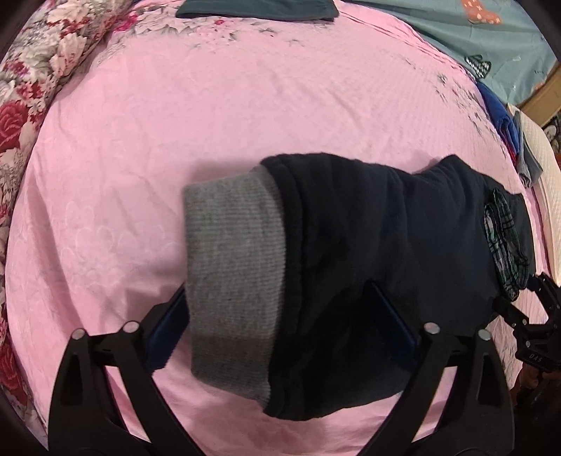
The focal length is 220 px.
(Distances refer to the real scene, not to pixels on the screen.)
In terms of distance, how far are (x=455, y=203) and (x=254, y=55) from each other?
0.783 ft

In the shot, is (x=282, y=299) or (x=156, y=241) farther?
(x=156, y=241)

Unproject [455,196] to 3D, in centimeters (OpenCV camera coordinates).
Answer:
(14.7, -2.2, 13.6)

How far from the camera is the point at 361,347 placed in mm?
93

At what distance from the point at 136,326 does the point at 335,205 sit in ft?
0.31

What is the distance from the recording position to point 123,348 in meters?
0.05

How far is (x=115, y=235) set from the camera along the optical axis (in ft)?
0.35

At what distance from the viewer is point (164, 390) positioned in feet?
0.28

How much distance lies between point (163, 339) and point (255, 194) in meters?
0.07

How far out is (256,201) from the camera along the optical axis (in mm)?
74

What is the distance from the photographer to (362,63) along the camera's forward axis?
21.0cm

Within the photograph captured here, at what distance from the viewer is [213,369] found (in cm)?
7.2

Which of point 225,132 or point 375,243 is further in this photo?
point 225,132

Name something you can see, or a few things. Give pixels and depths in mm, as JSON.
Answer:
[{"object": "grey ribbed cuff", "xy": [235, 280], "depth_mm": 70}, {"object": "bed", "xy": [175, 122], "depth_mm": 138}]

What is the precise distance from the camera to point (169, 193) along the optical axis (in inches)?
4.85

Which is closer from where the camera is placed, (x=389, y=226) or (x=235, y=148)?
(x=389, y=226)

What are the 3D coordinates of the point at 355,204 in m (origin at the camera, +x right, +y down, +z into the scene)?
(0.032, -0.008, 0.088)

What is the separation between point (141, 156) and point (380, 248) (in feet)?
0.54
